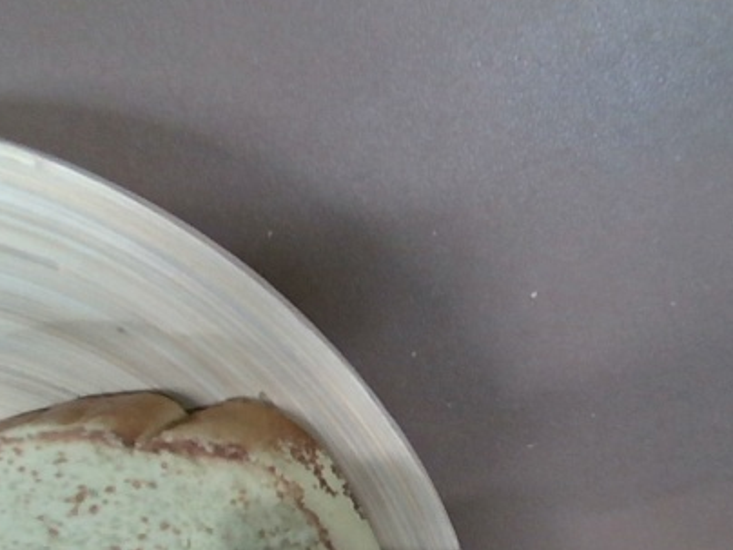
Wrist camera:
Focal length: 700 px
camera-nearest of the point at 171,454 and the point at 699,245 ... point at 171,454
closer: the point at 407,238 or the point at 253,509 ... point at 253,509
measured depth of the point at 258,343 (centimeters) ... 15
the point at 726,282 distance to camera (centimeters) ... 19
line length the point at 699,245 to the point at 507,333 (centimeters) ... 6
